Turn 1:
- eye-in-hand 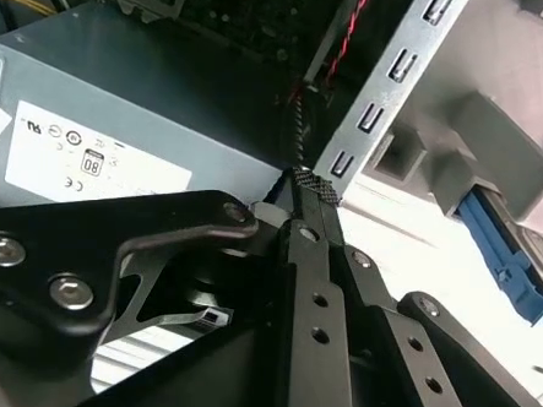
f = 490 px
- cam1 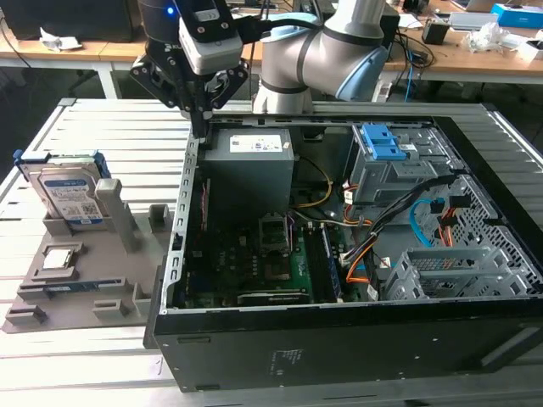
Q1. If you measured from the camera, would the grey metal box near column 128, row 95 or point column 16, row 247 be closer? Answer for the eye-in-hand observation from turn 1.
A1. Point column 16, row 247 is closer to the camera.

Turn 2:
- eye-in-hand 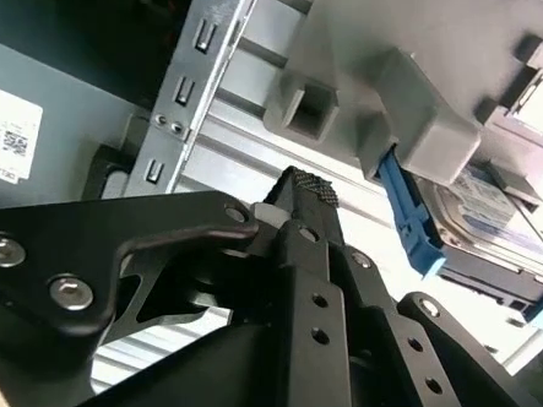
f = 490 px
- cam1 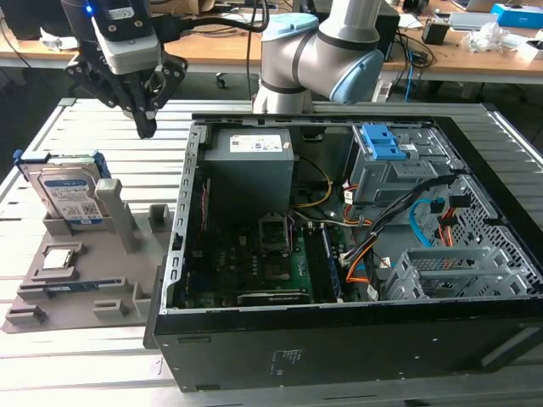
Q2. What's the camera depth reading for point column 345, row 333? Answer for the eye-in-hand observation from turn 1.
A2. It's 8.6 cm away.

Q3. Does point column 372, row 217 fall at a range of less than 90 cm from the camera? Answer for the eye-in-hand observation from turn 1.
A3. yes

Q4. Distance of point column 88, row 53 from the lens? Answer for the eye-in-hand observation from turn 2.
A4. Depth: 22.4 cm.

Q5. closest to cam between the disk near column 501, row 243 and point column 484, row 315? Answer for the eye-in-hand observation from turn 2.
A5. I'd say the disk near column 501, row 243.

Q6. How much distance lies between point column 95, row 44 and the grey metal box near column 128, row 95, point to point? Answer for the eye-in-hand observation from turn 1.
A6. ~4.9 cm

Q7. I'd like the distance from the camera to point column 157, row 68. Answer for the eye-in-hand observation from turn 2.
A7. Close to 24.6 cm.

